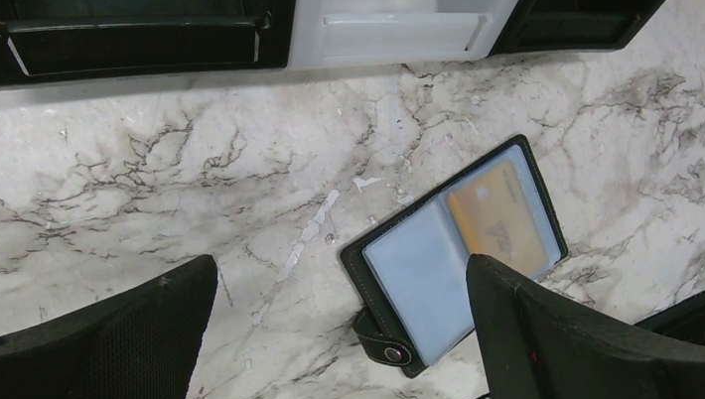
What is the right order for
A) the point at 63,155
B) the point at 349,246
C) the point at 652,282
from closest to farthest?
the point at 63,155 < the point at 349,246 < the point at 652,282

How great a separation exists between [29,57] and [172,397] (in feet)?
0.444

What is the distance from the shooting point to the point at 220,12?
222 millimetres

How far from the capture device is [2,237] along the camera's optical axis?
197mm

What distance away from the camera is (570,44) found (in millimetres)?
277

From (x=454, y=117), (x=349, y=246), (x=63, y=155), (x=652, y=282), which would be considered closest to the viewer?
(x=63, y=155)

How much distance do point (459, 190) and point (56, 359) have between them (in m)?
0.244

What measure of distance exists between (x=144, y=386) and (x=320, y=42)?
160 millimetres

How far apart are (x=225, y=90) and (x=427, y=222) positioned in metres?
0.143

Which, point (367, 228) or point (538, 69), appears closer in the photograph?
point (367, 228)

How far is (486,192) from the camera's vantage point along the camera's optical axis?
288 millimetres

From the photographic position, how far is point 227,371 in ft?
0.791

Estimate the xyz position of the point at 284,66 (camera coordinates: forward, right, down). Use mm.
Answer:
(207, -32, -63)

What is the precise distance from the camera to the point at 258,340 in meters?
0.247

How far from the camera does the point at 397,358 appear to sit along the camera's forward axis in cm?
23.9

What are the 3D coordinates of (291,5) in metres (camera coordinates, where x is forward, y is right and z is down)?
(0.184, -0.026, -0.082)

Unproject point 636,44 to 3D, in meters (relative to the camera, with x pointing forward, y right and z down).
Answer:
(0.346, 0.233, -0.127)

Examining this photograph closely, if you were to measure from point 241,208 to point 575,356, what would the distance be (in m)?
0.192

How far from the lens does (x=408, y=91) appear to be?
0.885ft

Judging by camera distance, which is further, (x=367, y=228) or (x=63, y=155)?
(x=367, y=228)

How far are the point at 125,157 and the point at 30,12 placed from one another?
7.2cm

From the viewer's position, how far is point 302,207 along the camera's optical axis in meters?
0.250

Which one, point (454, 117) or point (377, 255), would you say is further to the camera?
point (454, 117)
